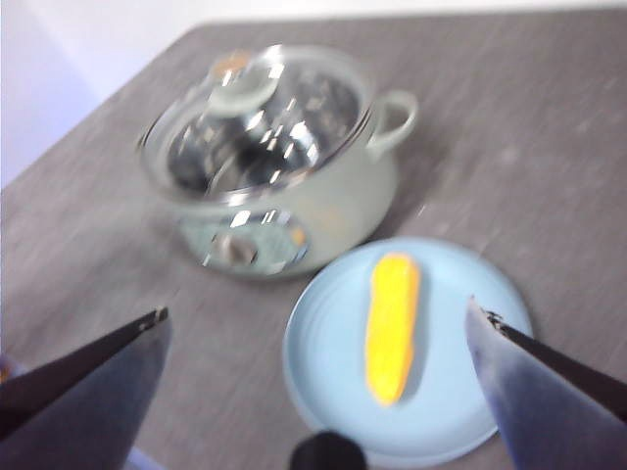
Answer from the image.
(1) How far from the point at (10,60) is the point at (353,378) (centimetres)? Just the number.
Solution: 138.3
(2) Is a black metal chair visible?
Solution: no
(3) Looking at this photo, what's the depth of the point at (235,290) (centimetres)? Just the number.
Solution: 47.7
